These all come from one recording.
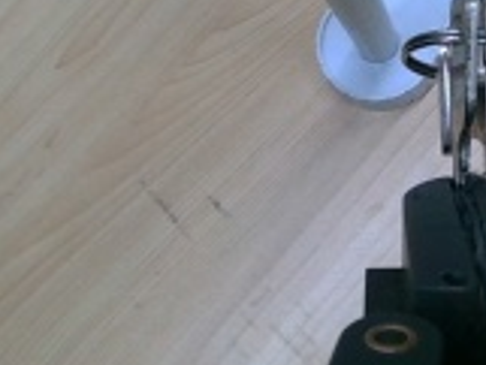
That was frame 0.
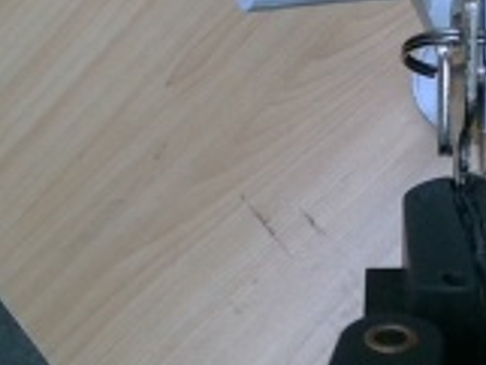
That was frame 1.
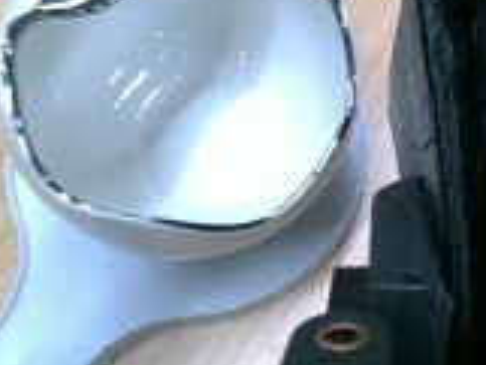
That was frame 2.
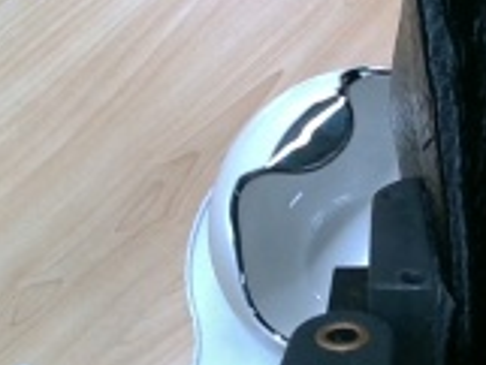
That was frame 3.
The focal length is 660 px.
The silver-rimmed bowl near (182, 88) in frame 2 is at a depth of 0.330 m.
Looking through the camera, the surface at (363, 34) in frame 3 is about 0.406 m away.
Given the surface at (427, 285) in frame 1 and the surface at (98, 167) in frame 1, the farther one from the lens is the surface at (98, 167) in frame 1.
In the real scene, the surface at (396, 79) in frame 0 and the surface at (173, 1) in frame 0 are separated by 0.129 m, point to point.
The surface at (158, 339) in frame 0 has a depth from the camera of 0.332 m.
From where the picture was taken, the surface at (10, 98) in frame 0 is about 0.382 m away.
